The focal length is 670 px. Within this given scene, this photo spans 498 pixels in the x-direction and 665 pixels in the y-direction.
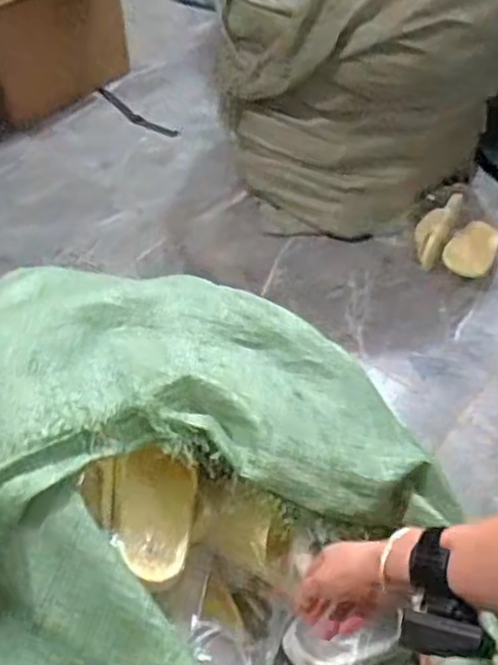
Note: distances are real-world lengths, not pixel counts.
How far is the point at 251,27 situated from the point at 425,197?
20.52 inches

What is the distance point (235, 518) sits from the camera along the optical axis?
0.84m

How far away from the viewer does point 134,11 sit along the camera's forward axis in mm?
2165

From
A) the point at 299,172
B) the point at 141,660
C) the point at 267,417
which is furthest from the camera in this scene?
the point at 299,172

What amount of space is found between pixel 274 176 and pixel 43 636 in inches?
45.45

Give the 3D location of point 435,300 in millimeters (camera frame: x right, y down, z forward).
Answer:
(409, -67, 1451)

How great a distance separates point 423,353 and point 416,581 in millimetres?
902

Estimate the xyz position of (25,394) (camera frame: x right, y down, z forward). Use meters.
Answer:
(-0.243, 0.070, 0.756)

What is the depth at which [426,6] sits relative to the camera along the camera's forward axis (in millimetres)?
1207

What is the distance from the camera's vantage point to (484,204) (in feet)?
5.11

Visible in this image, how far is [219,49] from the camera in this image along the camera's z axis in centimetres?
146.5

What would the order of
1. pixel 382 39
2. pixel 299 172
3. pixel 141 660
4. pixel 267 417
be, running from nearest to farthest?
pixel 141 660
pixel 267 417
pixel 382 39
pixel 299 172

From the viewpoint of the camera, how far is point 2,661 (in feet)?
2.17

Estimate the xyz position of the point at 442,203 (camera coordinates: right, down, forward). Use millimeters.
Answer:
(445, -292, 1527)

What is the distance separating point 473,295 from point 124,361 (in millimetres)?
912

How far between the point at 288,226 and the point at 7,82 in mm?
870

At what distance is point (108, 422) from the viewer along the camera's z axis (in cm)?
73.3

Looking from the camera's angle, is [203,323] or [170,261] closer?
[203,323]

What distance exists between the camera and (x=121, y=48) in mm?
1975

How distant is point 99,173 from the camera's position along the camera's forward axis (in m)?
1.87

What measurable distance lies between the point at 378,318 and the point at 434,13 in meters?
0.59

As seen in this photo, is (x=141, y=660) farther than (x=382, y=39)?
No

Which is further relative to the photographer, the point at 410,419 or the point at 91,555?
the point at 410,419
